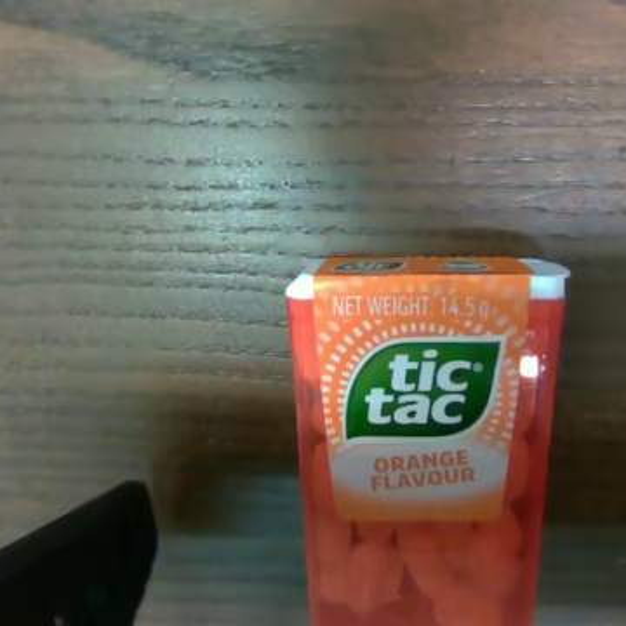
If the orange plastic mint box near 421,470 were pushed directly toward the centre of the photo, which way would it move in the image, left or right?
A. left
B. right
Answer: A. left
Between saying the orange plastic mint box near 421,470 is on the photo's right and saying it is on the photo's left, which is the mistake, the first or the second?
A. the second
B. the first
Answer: A. the second
